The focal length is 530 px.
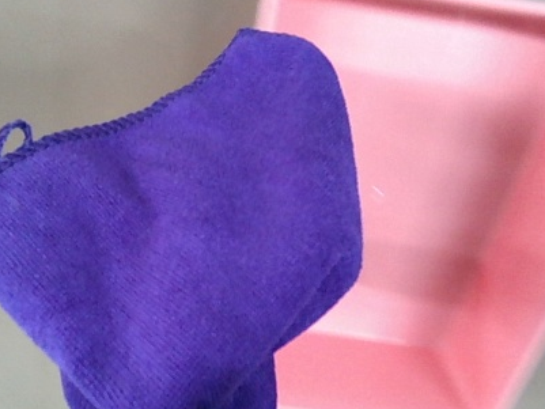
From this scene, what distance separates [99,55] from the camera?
0.391 meters

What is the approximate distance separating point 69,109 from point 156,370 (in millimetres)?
324

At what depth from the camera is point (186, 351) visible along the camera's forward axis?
138 mm

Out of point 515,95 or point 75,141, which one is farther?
point 515,95

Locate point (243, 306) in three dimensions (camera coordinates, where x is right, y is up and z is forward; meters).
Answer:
(-0.008, -0.028, 0.145)

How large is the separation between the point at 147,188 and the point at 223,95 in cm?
3.9

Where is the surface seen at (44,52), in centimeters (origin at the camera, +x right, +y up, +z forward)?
(-17.3, 11.6, 38.8)

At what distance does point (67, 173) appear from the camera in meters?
0.146

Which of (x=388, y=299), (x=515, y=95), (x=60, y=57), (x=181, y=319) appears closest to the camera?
(x=181, y=319)

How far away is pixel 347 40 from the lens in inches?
15.55

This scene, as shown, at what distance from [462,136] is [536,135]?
0.055 m

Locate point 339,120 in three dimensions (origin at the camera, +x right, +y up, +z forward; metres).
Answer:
(0.020, 0.026, 0.168)

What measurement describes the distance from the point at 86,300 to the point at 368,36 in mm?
313

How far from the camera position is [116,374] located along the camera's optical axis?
134 mm

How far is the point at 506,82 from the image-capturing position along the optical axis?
1.361 ft

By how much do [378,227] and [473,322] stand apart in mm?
120

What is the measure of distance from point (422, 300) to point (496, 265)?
0.249ft

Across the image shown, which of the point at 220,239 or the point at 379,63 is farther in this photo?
the point at 379,63

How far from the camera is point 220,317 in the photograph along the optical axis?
14.4cm

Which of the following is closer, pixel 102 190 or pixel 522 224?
pixel 102 190

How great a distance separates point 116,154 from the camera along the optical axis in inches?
5.97

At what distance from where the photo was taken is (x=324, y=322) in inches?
19.97

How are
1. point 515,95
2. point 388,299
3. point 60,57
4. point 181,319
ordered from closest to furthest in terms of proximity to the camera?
1. point 181,319
2. point 60,57
3. point 515,95
4. point 388,299
